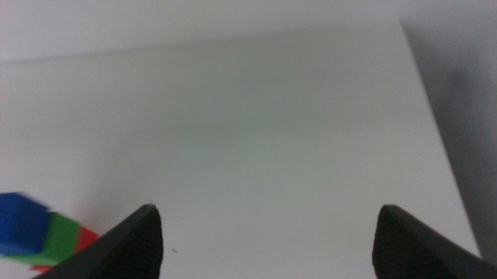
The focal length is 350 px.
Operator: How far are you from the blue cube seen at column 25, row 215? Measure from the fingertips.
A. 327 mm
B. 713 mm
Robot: A.
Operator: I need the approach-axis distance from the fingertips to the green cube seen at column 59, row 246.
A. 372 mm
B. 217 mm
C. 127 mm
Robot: B.
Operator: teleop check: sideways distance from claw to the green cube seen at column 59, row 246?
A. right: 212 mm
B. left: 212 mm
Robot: B.
